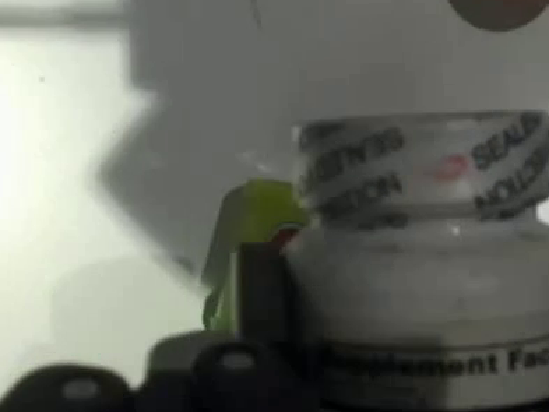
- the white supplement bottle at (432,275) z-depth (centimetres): 14
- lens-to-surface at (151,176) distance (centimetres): 31
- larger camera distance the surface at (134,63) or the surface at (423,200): surface at (134,63)
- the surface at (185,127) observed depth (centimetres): 31
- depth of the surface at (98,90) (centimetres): 30
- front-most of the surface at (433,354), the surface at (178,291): surface at (433,354)
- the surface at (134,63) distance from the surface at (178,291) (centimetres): 7
